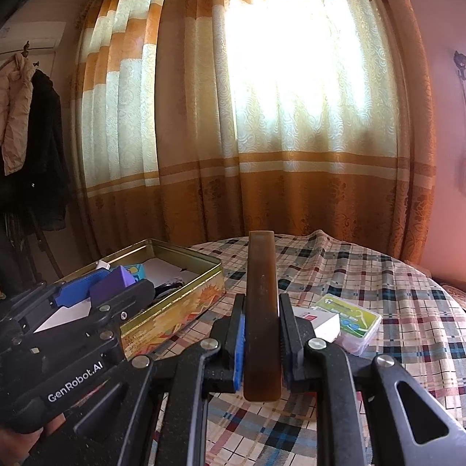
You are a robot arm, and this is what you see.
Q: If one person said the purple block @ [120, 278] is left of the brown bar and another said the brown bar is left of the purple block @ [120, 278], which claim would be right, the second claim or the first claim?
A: the first claim
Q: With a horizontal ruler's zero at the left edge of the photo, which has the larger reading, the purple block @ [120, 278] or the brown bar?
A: the brown bar
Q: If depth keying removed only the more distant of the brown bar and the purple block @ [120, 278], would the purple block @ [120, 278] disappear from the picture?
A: yes
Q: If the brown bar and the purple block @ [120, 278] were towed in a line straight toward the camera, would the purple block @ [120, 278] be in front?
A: no
